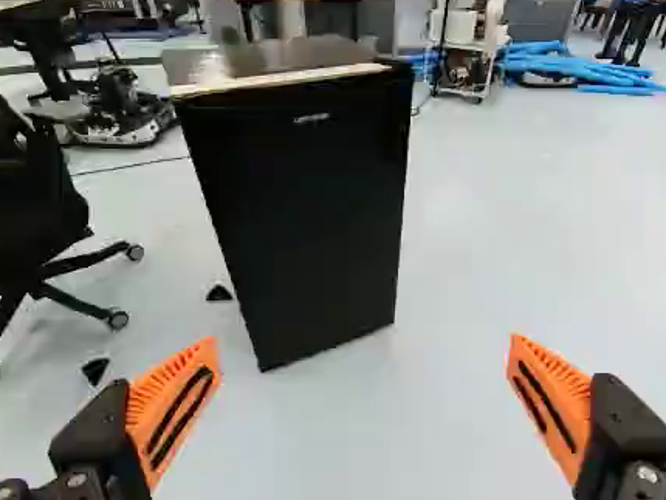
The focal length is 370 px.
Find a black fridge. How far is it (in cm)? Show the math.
Pixel: (301, 219)
Endpoints: (217, 237), (402, 193)
Apparent size = sqrt((402 - 217)^2 + (237 - 193)^2) = 190 px
Physical size ≈ 43.7 cm
Depth = focal length * physical size / apparent size = 370 * 43.7 / 190 = 85.1 cm
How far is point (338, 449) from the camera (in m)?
0.928
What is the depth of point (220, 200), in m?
0.712
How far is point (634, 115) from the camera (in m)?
2.736
